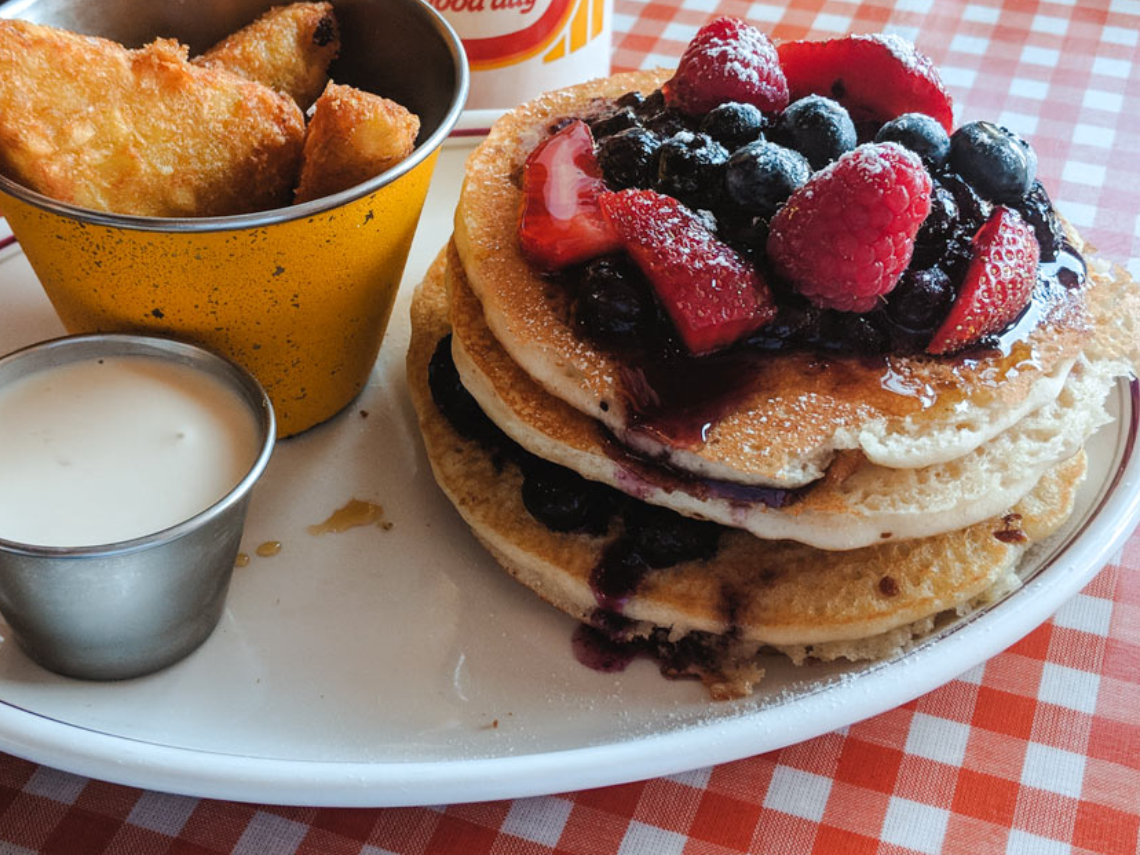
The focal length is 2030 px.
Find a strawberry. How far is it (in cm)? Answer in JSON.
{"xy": [690, 269], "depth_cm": 35.3}
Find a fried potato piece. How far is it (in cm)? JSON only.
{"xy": [103, 116], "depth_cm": 37.4}
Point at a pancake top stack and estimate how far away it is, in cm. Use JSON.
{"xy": [764, 351], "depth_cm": 36.1}
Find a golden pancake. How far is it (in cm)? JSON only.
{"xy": [777, 386], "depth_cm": 35.6}
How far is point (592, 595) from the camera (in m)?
0.360
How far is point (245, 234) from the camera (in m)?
0.364
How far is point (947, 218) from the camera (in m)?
0.367
